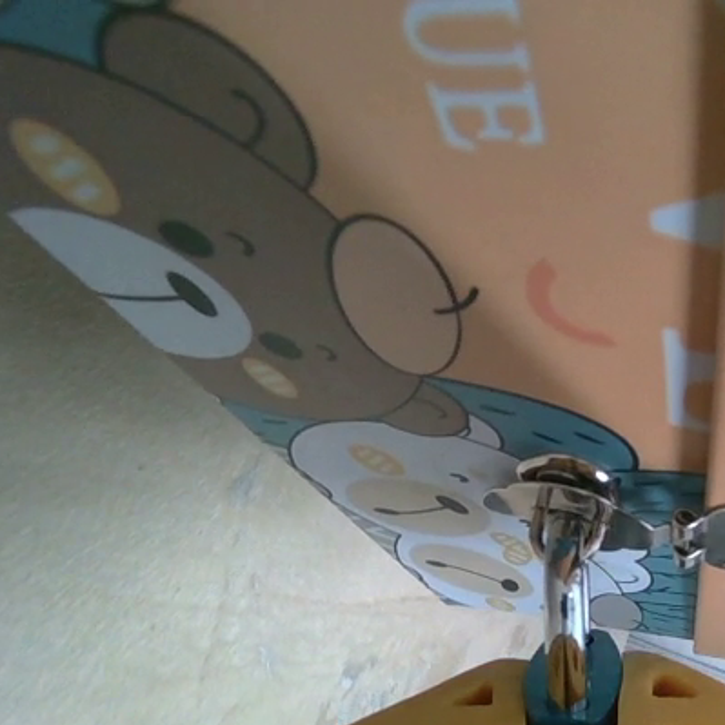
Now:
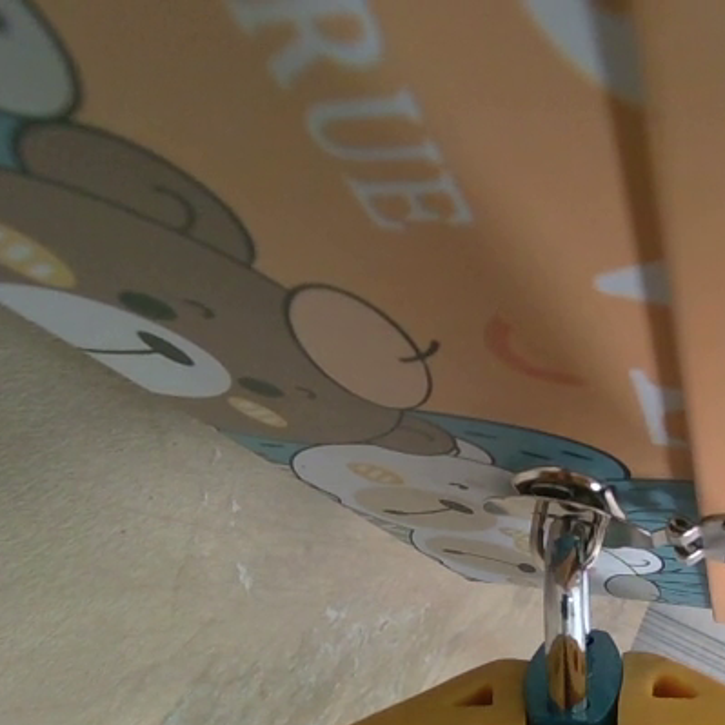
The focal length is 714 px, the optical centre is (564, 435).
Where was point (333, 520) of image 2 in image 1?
[347, 588]
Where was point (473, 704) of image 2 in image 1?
on the gripper
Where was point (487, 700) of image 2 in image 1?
on the gripper
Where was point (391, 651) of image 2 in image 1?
hidden
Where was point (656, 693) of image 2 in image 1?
on the gripper
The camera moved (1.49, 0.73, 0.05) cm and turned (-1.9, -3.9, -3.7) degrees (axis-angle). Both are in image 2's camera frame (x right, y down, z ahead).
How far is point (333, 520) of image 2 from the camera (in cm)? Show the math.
Match in image 1: (347, 588)
Lens distortion: small
Without the rotation = (347, 588) rotated by (1.9, 3.9, 3.7) degrees = (392, 548)
Disparity in x = 392 - 333 = 59 px
Pixels from centre = 392 - 564 = -172 px
Depth = (focal length · move right - pixels from centre · move ahead) / disparity = (714 · 1.49 - (-172) · 0.05) / 59 = (1063.86 - (-8.6)) / 59 = 1072.46 / 59 = 18.2 cm
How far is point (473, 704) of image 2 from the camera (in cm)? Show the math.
Match in image 1: it moves with the camera, so can't triangulate
Depth by eye ≈ 8.0 cm
